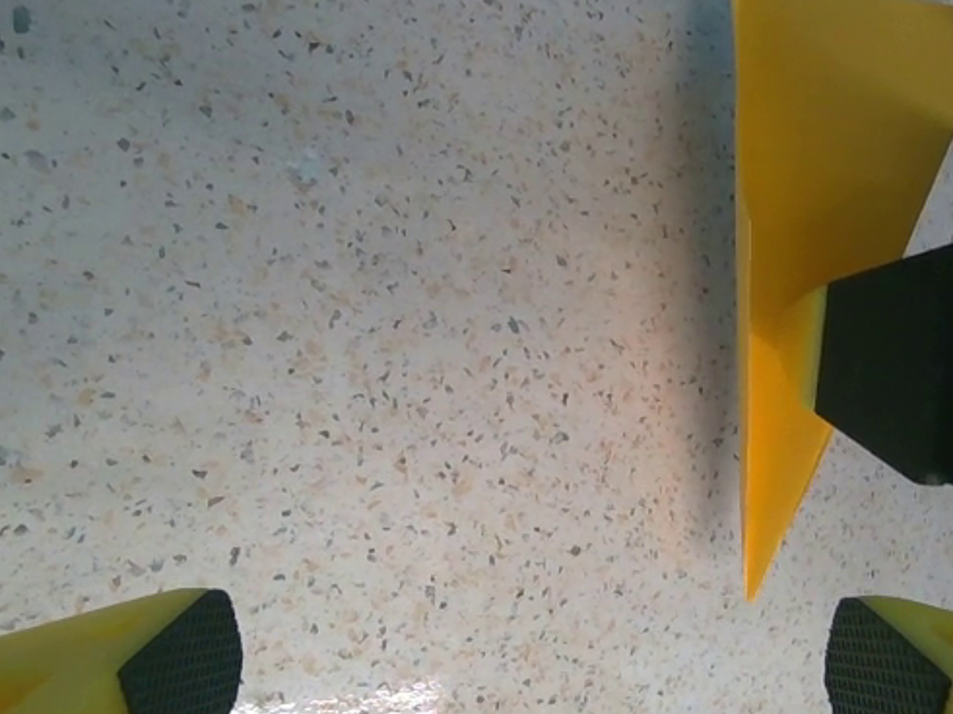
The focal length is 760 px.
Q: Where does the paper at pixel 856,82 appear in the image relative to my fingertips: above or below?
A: above
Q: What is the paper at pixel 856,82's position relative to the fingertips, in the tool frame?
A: 9.5 centimeters right, 4.3 centimeters up, 17.0 centimeters forward
